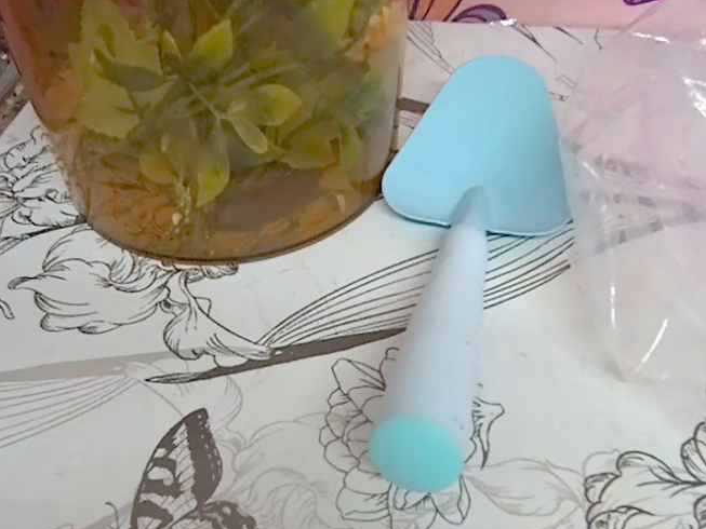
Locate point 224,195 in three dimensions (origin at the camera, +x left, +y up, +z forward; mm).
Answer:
(45, 21, 256)

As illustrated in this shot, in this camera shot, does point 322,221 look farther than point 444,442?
Yes

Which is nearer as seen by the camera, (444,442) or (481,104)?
(444,442)

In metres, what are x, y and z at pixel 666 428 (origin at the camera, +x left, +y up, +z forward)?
(-0.094, -0.047, 0.215)

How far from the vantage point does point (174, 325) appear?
251mm

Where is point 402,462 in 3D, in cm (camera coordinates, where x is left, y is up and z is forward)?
(-1.3, -4.9, 18.7)

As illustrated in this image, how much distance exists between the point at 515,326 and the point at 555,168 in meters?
0.071

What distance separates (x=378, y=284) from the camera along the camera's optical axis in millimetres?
261

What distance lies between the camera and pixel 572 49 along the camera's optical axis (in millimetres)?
373

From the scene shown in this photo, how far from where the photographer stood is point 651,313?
24.7cm

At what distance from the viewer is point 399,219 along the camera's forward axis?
11.15 inches

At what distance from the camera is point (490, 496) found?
0.659 ft

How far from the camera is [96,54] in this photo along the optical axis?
222 mm

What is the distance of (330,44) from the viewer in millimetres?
241

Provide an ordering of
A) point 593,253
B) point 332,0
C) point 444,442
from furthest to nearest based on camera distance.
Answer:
point 593,253, point 332,0, point 444,442

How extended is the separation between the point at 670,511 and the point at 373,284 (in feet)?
0.388

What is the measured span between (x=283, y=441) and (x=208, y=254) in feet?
0.261

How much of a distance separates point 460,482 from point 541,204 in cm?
11.4

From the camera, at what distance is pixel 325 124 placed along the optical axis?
25.8cm

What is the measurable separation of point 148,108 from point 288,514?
0.412ft

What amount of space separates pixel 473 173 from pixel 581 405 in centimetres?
9.7

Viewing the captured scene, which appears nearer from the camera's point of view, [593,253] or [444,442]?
[444,442]

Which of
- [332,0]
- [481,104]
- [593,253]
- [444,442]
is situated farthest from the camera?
[481,104]
